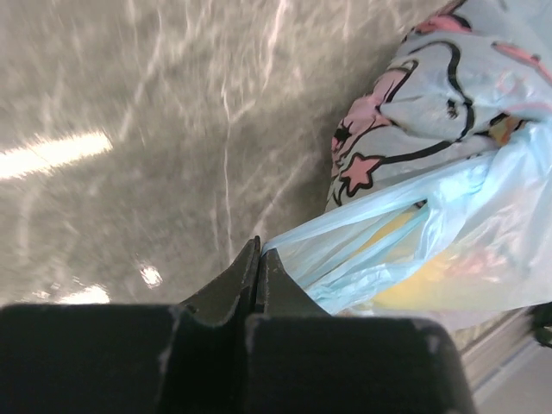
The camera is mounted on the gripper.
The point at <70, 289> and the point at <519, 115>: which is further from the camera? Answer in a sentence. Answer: Between the point at <70, 289> and the point at <519, 115>, the object deeper in the scene is the point at <70, 289>.
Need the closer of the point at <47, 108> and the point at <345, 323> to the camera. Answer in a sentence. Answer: Of the two, the point at <47, 108> and the point at <345, 323>, the one nearest the camera is the point at <345, 323>.
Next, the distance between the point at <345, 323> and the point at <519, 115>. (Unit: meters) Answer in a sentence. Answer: The Euclidean distance from the point at <345, 323> to the point at <519, 115> measures 0.214 meters.
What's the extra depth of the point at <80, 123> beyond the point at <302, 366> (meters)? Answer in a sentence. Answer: How much farther the point at <80, 123> is than the point at <302, 366> from the camera: 0.196 meters.
